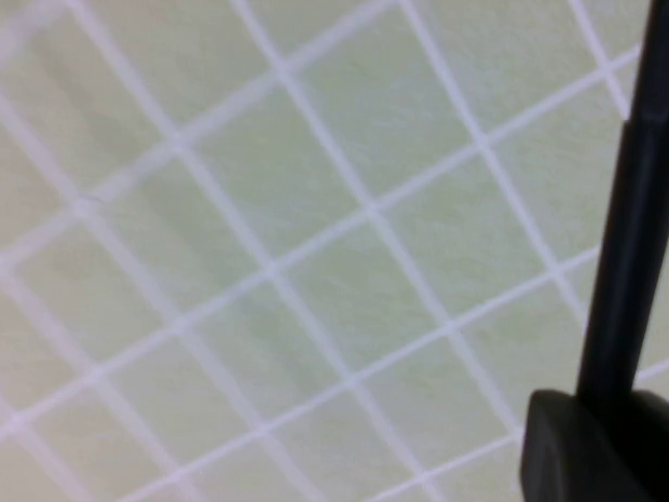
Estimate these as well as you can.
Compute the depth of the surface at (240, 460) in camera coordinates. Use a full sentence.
Judging by eye, the surface at (240, 460) is 251 mm from the camera.

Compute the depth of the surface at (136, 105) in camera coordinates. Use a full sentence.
Judging by eye, the surface at (136, 105) is 191 mm from the camera.

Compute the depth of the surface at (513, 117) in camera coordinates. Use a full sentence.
Judging by eye, the surface at (513, 117) is 191 mm from the camera.

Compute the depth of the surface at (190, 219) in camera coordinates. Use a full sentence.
Judging by eye, the surface at (190, 219) is 207 mm from the camera.

